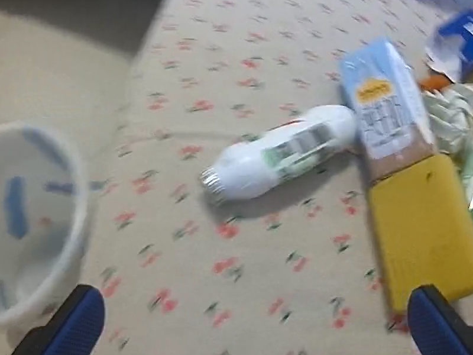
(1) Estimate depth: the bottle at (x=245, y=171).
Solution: 22.2 cm.
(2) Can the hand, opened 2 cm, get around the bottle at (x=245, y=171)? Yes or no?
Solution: No.
